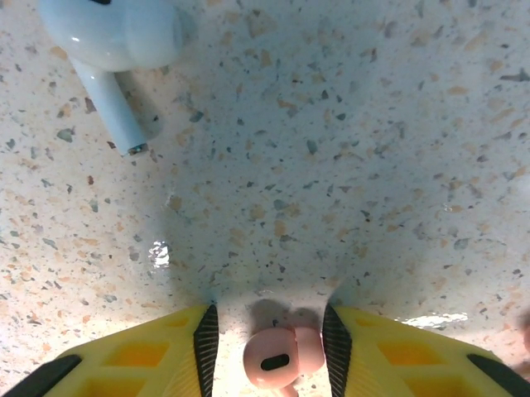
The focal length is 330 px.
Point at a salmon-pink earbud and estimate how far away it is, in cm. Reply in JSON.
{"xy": [281, 357], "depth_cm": 8.3}
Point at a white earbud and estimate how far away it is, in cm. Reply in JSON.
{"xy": [111, 49], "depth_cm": 5.5}
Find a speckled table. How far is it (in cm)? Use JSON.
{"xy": [348, 165], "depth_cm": 7.2}
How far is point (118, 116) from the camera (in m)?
0.066
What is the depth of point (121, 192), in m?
0.080
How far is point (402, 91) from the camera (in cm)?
6.5
